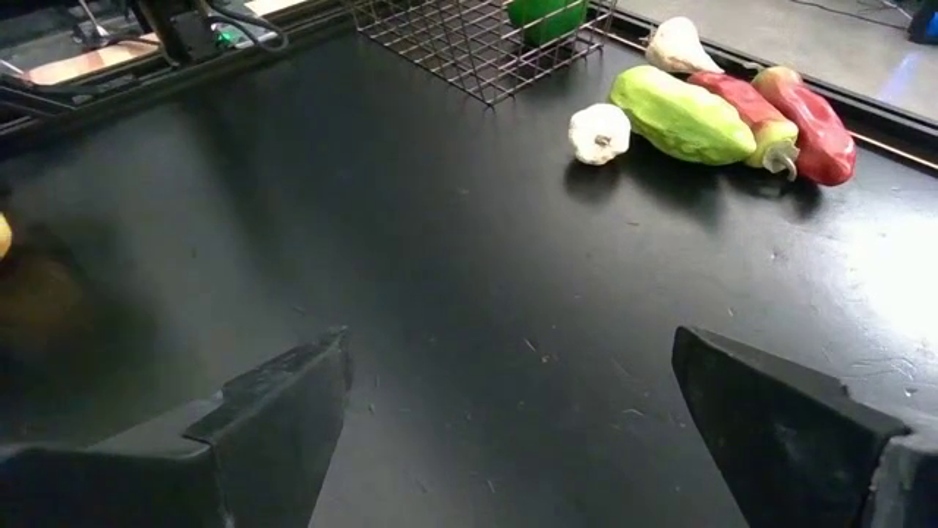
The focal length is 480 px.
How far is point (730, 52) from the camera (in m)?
0.441
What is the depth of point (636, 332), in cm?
27.5
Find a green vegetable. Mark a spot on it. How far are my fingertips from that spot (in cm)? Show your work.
Where the fingertips would meet: pixel (523, 346), depth: about 10.9 cm
Green vegetable: pixel (685, 119), depth: about 33.8 cm
Forward = object depth - fingertip depth = 33.8 - 10.9 = 22.9 cm
Right of the fingertips: about 13.8 cm
Down from the fingertips: about -12.2 cm
Total distance = sqrt(forward^2 + right^2 + down^2) = sqrt(22.9^2 + 13.8^2 + (-12.2)^2) = 29.4 cm
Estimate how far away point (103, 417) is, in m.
0.261
